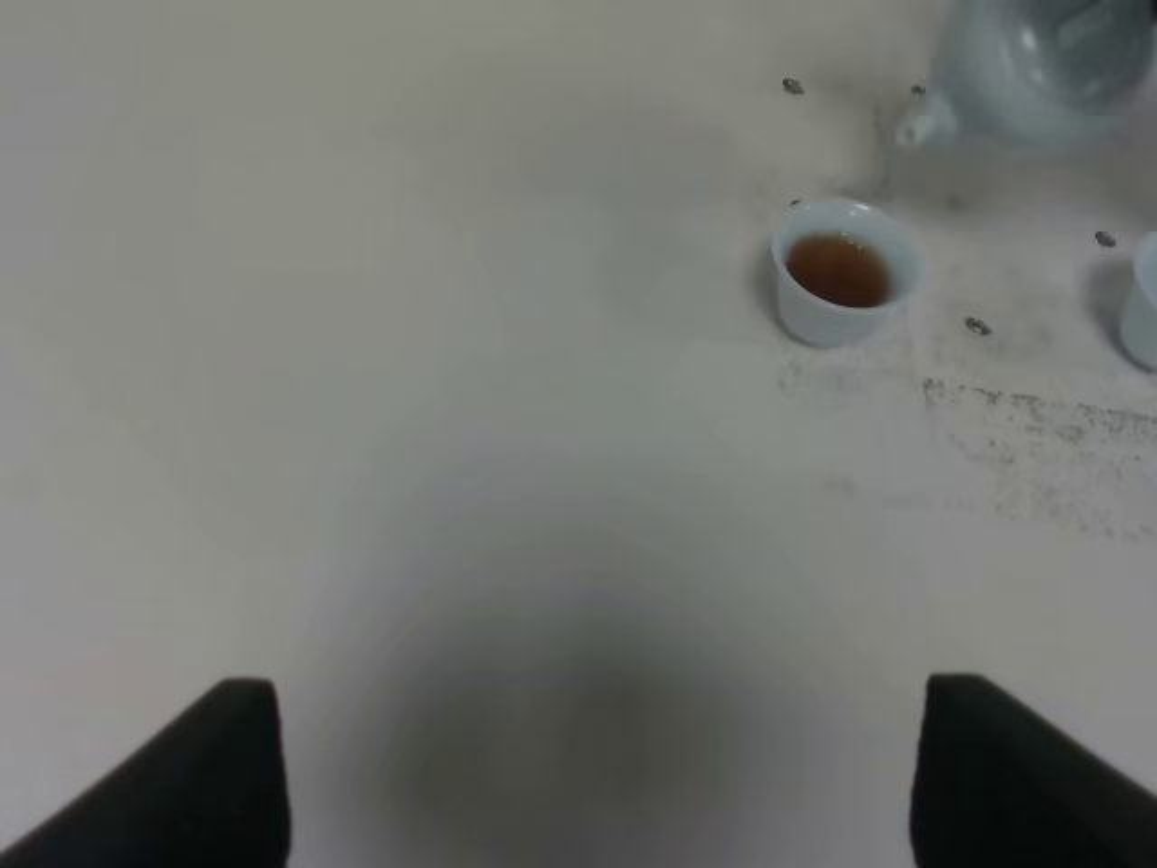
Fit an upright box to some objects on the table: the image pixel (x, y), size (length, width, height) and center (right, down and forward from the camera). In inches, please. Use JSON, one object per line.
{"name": "small white cup", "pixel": [816, 322], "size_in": [2.4, 2.2, 1.3], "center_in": [4.2, -2.5, 18.0]}

